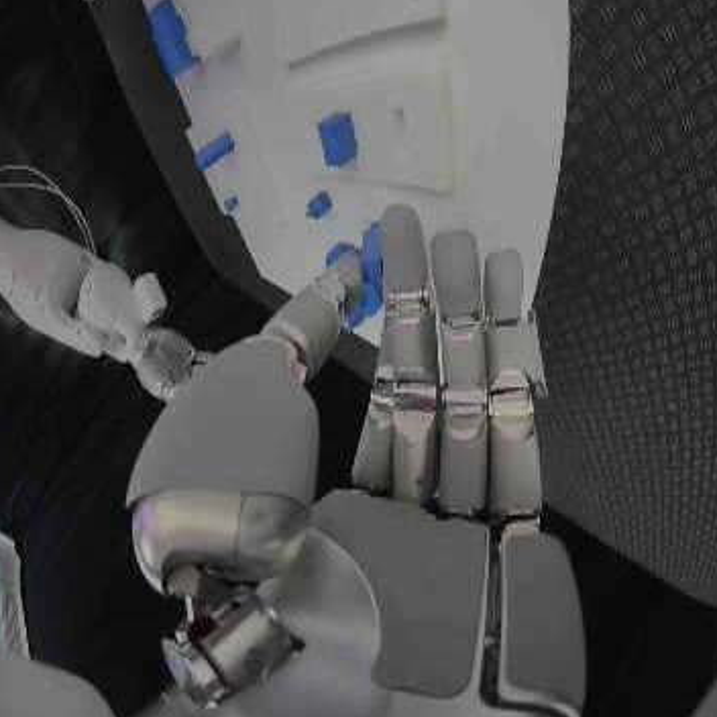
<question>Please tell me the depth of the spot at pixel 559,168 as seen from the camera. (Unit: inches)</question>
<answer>About 3.6 inches from the camera.</answer>
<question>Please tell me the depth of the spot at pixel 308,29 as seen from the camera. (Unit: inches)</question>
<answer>About 4.1 inches from the camera.</answer>
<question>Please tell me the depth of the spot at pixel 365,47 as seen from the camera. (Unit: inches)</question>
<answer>About 4.1 inches from the camera.</answer>
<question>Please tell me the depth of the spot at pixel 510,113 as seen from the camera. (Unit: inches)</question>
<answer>About 3.5 inches from the camera.</answer>
